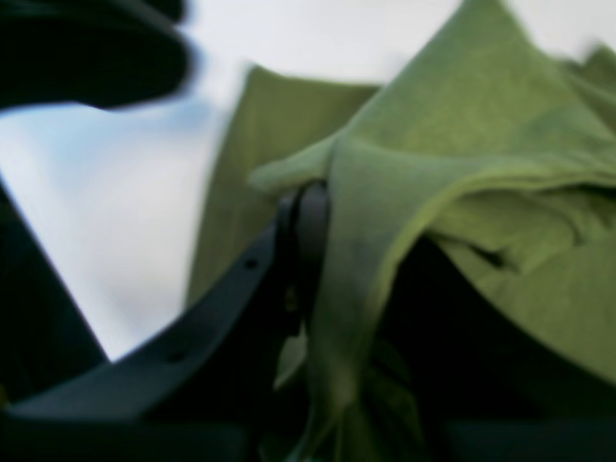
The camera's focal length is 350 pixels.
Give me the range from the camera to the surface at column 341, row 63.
Relative to the camera, the surface at column 341, row 63 sits at a depth of 21.9 centimeters.
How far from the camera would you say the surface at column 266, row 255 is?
The surface at column 266, row 255 sits 9.1 centimeters from the camera.
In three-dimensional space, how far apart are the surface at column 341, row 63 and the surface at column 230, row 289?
The surface at column 341, row 63 and the surface at column 230, row 289 are 18.7 centimeters apart.
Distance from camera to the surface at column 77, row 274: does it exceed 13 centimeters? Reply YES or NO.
YES
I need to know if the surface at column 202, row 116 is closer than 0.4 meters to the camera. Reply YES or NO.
YES
